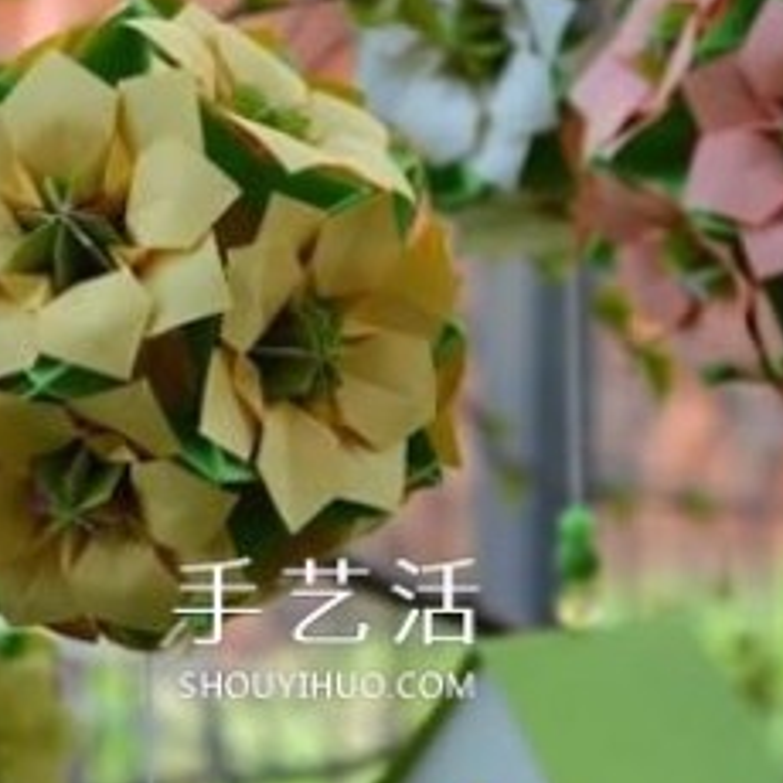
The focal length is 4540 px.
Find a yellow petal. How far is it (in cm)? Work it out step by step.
Location: (62, 120)
Endpoints: (45, 56), (76, 188)
Size in the image = sqrt((76 - 45)^2 + (188 - 56)^2) = 136 px
Real size: about 2.6 cm
Distance from the camera = focal length * real size / size in the image = 4540 * 2.6 / 136 = 86.8 cm
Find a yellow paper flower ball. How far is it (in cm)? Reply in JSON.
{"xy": [148, 328], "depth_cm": 86.0}
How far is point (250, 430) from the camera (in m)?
0.874
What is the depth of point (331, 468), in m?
0.883
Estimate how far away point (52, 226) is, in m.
0.880
